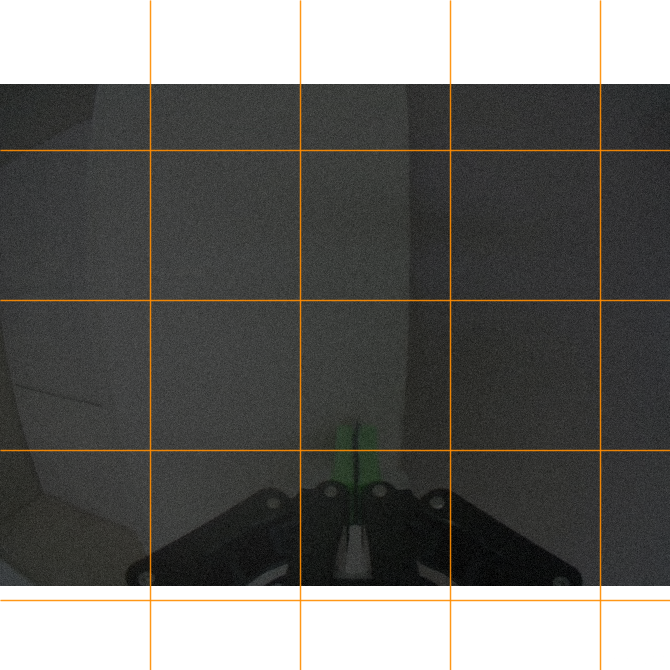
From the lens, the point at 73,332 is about 23.8 centimetres away.
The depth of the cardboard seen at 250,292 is 13.1 centimetres.
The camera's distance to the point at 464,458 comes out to 21.2 centimetres.
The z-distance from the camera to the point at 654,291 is 16.9 centimetres.
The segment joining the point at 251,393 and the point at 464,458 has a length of 14.1 centimetres.
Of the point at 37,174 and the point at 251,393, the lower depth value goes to the point at 251,393.
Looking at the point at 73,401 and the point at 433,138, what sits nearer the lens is the point at 433,138.
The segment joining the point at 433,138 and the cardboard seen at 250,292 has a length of 13.1 centimetres.
